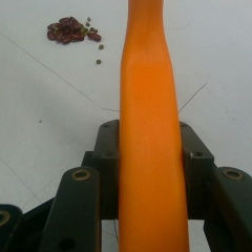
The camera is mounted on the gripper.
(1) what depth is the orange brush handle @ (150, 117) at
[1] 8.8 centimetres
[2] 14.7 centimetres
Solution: 1
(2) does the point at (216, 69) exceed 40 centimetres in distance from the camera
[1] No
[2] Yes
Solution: 1
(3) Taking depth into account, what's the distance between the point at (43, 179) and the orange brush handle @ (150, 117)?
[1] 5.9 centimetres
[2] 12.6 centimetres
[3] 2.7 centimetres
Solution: 2
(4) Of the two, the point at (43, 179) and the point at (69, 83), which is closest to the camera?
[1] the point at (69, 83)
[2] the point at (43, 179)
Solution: 2
